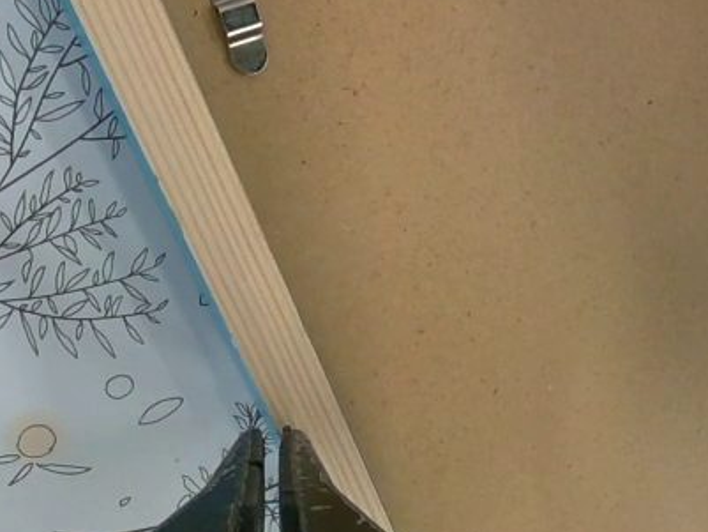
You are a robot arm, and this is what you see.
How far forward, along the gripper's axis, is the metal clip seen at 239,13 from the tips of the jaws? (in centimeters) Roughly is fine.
6 cm.

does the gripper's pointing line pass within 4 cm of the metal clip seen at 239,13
no

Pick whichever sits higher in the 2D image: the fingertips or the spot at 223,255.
The spot at 223,255.

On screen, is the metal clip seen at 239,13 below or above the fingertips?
Above.

